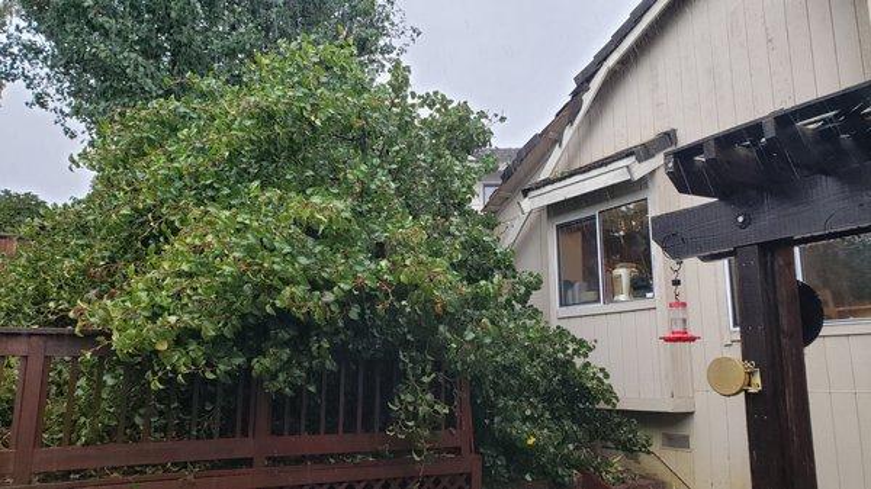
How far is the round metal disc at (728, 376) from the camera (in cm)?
347.3
